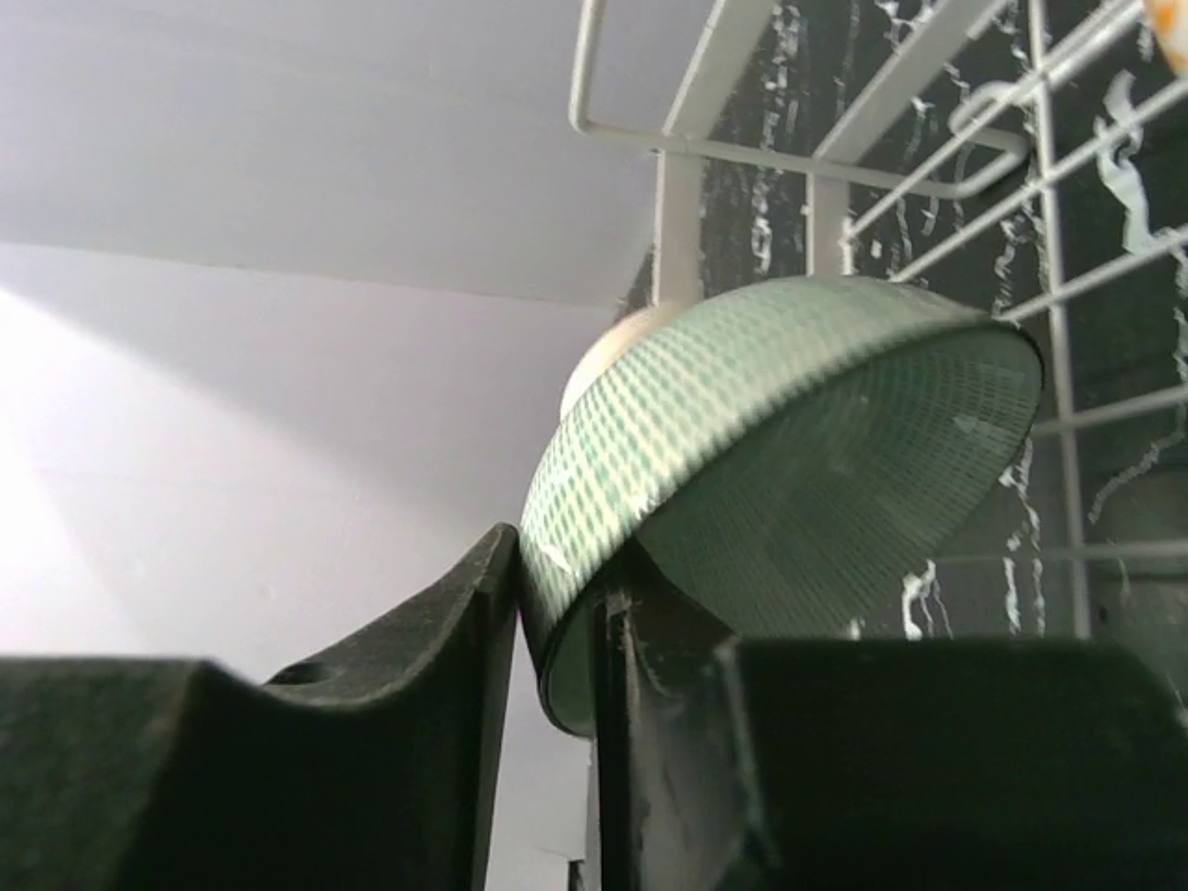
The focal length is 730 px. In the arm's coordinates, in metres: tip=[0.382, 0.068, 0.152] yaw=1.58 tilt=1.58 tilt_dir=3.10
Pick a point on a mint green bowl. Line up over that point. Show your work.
Mint green bowl: pixel (793, 440)
Spot straight below the gripper: (1147, 589)
Error right in the image ≈ 0.008 m (measured in the arm's xy plane; from this camera angle, the point appears left of the landing spot)
Error up in the image ≈ 0.027 m
Image right, in the arm's axes = (cos(yaw), sin(yaw)) = (cos(1.58), sin(1.58)) = (-0.009, 1.000)
Image up, in the arm's axes = (-sin(yaw), cos(yaw)) = (-1.000, -0.009)
Move = error right × image right + error up × image up = 0.008 × (-0.009, 1.000) + 0.027 × (-1.000, -0.009) = (-0.027, 0.008) m
Target = tip + move = (0.382, 0.068) + (-0.027, 0.008) = (0.355, 0.076) m
Distance to move = √((-0.027)² + 0.008²) = 0.028 m
Already lined up (within 0.02 m)? 0.028 ≥ 0.02, so no
